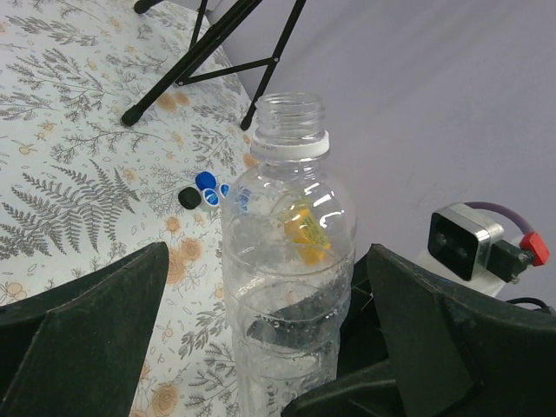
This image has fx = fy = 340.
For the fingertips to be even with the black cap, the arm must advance 0.225 m.
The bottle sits 0.011 m from the gripper's fingertips.
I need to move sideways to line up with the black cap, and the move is 0.109 m left.
